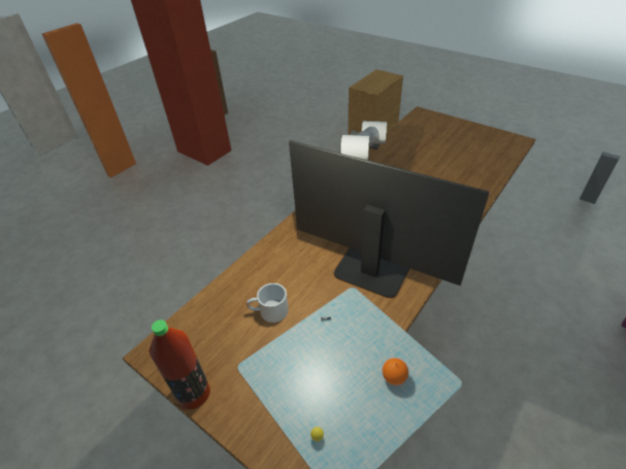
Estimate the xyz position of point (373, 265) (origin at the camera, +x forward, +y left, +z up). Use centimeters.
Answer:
(133.1, -19.4, -9.8)

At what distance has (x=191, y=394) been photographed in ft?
3.398

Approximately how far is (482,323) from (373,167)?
1.444m

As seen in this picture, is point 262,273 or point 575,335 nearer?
point 262,273

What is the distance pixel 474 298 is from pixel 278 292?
143.5cm

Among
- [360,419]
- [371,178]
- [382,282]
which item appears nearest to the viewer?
[360,419]

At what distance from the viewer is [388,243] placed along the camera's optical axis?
50.24 inches

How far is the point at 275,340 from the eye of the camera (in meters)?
1.219

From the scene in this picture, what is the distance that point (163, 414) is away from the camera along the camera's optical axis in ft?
6.281

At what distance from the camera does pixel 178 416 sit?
1.904 metres

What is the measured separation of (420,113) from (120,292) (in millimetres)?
1959

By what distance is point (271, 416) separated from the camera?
1060 millimetres

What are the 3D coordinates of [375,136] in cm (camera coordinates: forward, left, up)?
(147.7, -22.2, 34.6)

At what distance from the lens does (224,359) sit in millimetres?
1185

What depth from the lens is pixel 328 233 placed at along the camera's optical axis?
1.383 meters

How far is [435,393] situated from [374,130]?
886 mm

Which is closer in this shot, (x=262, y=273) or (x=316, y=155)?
(x=316, y=155)

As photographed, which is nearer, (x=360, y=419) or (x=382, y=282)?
(x=360, y=419)

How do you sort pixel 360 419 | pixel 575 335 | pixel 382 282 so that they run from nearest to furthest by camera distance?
pixel 360 419
pixel 382 282
pixel 575 335

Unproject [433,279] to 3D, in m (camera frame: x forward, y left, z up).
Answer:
(1.360, -0.394, -0.148)

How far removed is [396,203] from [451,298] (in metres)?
1.346

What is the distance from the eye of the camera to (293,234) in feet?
5.074

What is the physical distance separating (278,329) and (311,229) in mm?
355
